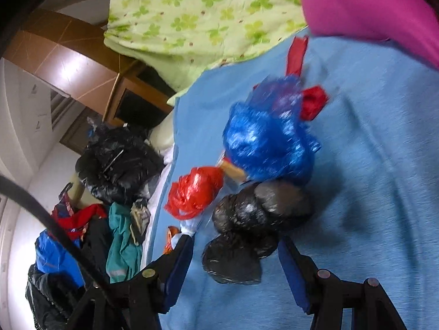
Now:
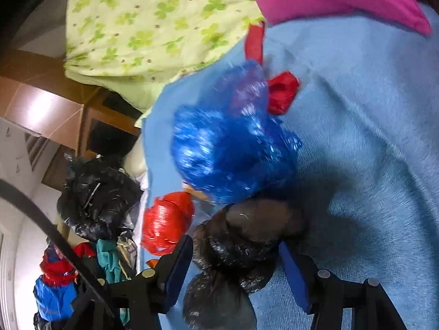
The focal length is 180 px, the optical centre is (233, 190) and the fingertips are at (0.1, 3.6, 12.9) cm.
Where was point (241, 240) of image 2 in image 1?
[262, 210]
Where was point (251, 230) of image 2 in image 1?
[270, 204]
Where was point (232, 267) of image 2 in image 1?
[250, 232]
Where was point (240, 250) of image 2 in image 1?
[259, 218]
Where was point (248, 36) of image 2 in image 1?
[291, 47]
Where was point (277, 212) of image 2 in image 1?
[292, 194]
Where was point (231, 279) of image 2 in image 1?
[247, 241]
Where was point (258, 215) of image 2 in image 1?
[278, 193]
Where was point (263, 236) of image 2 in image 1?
[278, 210]
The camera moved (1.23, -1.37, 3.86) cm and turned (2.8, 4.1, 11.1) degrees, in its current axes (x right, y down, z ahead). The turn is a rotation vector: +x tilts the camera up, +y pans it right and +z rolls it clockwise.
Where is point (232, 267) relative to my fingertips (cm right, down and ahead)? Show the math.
Match in image 1: (250, 232)
Lens distortion: too large to triangulate
Depth ~ 11.8 cm
Right of the camera ~ 0.0 cm
Down from the camera ~ 5.4 cm
Offset = (right, down, depth) - fingertips = (0.0, 5.4, 11.8) - (0.1, 3.6, 12.9) = (-0.1, 1.8, -1.1) cm
Between the fingers? maybe
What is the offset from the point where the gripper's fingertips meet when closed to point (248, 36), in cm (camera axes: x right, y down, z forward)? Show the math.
Match in image 1: (291, 47)
Lens distortion: too large to triangulate
Depth ~ 16.9 cm
Right of the camera ~ 1.9 cm
Down from the camera ~ -20.0 cm
Offset = (right, down, depth) - fingertips = (1.9, -20.0, 16.9) - (0.1, 3.6, 12.9) = (1.8, -23.6, 4.0) cm
Between the fingers? no
